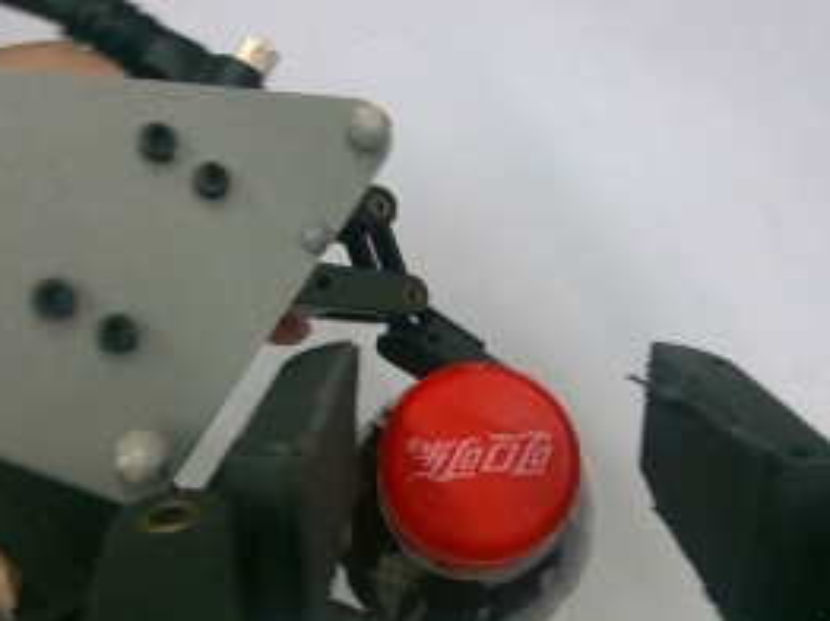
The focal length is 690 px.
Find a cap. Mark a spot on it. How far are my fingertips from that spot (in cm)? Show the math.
Where the fingertips would meet: pixel (493, 394), depth: about 11.2 cm
Cap: pixel (479, 467), depth: about 8.8 cm
Forward = object depth - fingertip depth = 8.8 - 11.2 = -2.4 cm
Right of the fingertips: about -0.4 cm
Down from the fingertips: about 0.8 cm
Straight-line distance = sqrt(forward^2 + right^2 + down^2) = sqrt((-2.4)^2 + (-0.4)^2 + 0.8^2) = 2.6 cm
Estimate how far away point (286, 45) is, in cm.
35.4
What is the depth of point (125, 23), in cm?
11.1
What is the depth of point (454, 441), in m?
0.089
